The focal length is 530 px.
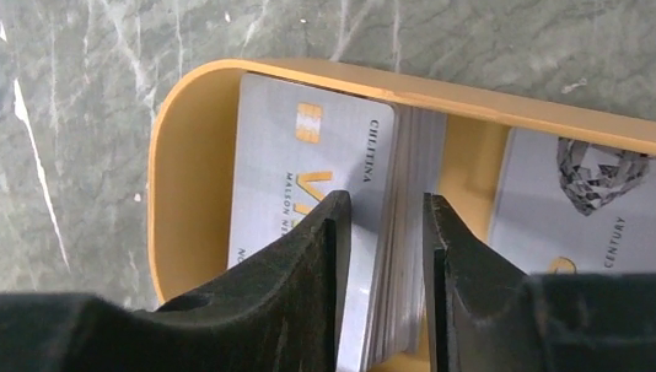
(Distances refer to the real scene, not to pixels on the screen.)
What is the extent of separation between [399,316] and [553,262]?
5.3 cm

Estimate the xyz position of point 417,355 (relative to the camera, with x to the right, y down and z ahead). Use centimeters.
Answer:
(3.0, 5.6, 18.0)

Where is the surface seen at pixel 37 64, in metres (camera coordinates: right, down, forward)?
(-0.139, -0.060, 0.276)

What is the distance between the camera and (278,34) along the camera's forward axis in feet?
0.624

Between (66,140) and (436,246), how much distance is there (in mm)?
225

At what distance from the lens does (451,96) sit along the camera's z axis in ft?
0.399

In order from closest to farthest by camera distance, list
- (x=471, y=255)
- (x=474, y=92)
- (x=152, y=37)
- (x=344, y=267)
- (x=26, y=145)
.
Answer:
(x=471, y=255), (x=474, y=92), (x=344, y=267), (x=152, y=37), (x=26, y=145)

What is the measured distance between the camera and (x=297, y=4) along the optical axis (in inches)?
7.19

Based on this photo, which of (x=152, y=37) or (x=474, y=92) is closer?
(x=474, y=92)

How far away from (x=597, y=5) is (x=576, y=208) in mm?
55

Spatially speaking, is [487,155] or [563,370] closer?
[563,370]

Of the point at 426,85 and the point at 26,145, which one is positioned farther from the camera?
the point at 26,145

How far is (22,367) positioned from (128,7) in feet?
0.728

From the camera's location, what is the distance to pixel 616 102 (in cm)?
13.2

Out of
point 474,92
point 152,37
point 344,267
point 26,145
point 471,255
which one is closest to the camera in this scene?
point 471,255

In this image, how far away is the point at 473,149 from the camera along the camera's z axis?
0.156 metres

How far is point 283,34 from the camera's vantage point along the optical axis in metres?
0.189

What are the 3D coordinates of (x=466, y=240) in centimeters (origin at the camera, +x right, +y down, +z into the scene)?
(2.8, 1.1, 10.7)

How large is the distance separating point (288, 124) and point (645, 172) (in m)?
0.099

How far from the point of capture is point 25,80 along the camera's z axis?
284mm

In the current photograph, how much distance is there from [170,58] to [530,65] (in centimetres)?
14.6

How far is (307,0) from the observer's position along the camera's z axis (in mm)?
180

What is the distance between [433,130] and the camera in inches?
6.11
